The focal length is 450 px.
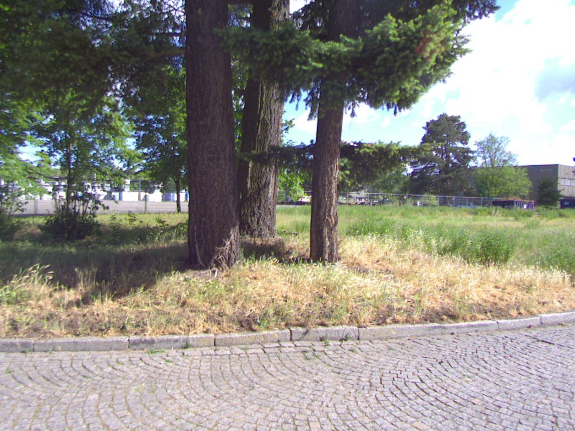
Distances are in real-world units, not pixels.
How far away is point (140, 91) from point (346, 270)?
4.02 m

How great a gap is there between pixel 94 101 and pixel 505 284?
6.80 m

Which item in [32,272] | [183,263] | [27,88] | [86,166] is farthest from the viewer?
[86,166]

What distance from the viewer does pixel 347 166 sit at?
26.8ft

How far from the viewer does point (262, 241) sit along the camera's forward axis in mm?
8566

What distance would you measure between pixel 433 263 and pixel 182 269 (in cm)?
525

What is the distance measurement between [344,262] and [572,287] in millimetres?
3587

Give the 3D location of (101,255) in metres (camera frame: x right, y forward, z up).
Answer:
(-3.11, 7.33, -0.65)

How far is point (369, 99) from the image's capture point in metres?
6.56

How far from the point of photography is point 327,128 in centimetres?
746

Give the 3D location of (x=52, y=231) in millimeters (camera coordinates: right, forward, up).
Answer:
(-6288, 11498, -417)

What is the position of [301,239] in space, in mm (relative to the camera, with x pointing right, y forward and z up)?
(262, 9405, -462)

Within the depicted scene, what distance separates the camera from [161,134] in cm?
1060

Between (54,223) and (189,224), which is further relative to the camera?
(54,223)

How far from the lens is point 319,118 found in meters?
7.60

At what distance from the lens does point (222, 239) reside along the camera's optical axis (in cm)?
655

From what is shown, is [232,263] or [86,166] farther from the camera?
[86,166]

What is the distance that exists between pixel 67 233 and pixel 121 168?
52.1 feet

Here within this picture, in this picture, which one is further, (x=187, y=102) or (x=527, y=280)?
(x=527, y=280)

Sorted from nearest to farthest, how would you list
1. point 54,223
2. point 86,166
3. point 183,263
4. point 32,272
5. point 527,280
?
1. point 32,272
2. point 183,263
3. point 527,280
4. point 54,223
5. point 86,166

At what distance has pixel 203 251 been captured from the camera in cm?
658

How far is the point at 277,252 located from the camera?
322 inches

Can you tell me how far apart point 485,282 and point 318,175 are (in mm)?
3027
